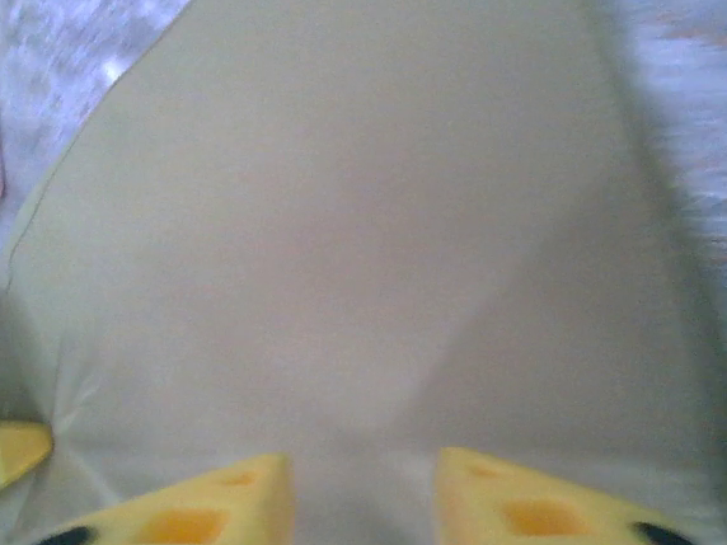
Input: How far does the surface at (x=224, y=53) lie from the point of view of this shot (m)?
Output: 0.205
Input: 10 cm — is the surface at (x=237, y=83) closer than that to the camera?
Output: no
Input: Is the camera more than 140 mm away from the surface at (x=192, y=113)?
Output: yes
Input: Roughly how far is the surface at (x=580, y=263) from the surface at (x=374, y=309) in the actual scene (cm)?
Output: 6.7
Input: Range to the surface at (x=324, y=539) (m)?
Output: 0.185
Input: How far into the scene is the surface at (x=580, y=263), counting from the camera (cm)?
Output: 13.2
